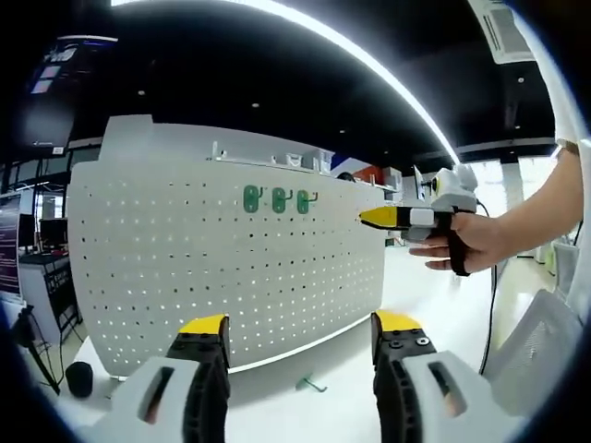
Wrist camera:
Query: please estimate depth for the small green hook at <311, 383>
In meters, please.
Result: 0.250 meters.
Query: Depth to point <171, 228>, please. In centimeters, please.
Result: 23.6 centimeters.
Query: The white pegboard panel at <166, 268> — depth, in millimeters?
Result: 230 millimeters.
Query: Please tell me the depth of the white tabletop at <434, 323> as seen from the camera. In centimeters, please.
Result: 38.3 centimeters.
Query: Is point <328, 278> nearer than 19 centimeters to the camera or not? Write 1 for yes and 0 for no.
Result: 0
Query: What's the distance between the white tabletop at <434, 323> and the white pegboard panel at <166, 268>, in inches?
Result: 24.2 inches.
